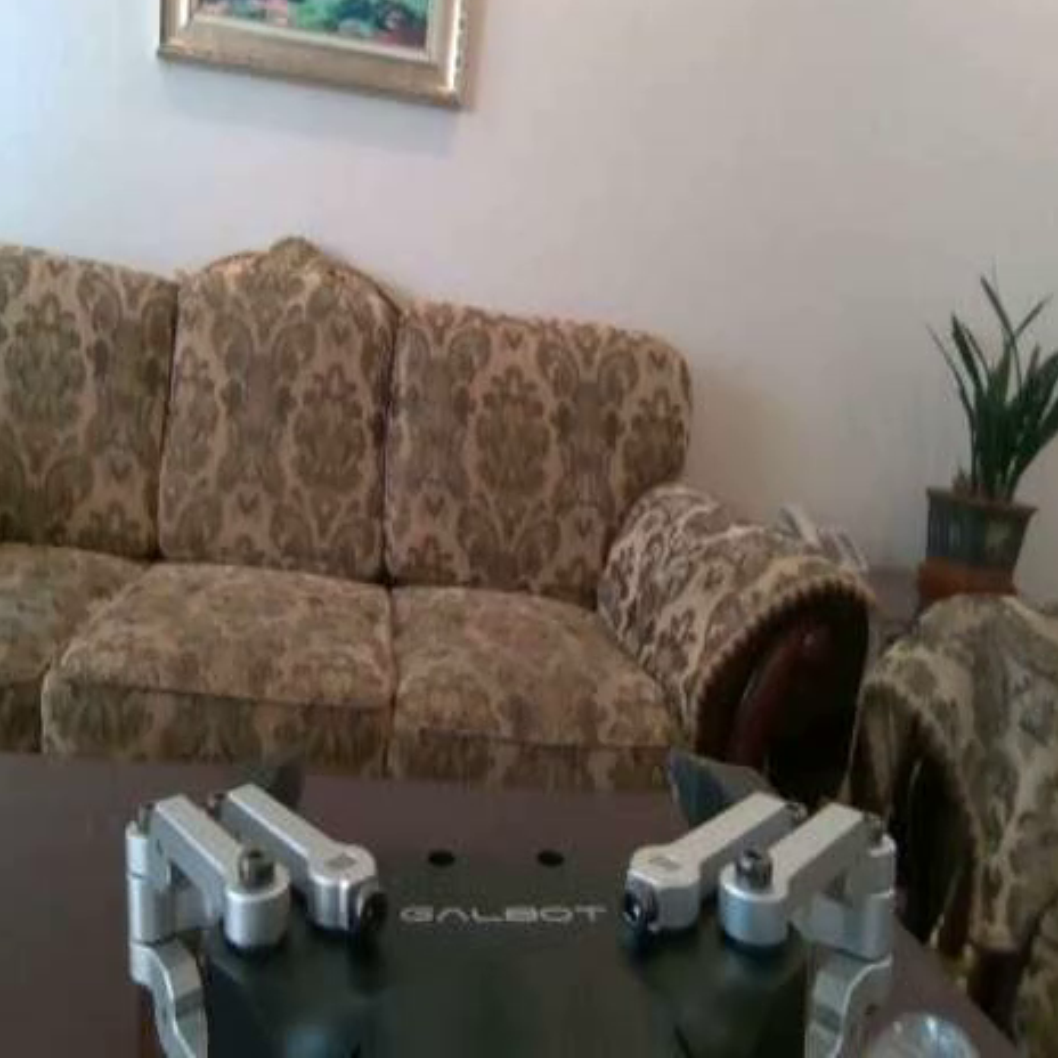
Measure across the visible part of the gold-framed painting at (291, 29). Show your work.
True size ≈ 77.7 cm
Edge pixels: (163, 25), (466, 35)
Size in the image = √((466 - 163)² + (35 - 25)²) = 303 px
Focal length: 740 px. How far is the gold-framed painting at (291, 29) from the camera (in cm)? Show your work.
Distance from the camera = focal length · true size / size in the image = 740 · 77.7 / 303 = 189.8 cm
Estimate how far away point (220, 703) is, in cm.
115.2
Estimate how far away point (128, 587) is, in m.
1.534
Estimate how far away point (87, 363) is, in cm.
169.3
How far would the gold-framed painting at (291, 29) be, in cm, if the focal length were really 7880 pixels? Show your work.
Distance from the camera = focal length · true size / size in the image = 7880 · 77.7 / 303 = 2020.7 cm
